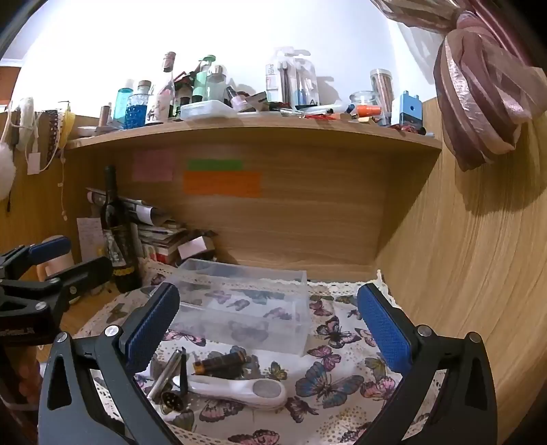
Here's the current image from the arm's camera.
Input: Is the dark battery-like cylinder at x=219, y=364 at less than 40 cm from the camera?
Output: yes
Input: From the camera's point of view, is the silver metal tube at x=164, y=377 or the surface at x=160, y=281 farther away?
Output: the surface at x=160, y=281
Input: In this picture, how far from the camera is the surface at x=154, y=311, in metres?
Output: 0.075 m
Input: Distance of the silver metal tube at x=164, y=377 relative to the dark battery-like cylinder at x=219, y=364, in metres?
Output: 0.084 m
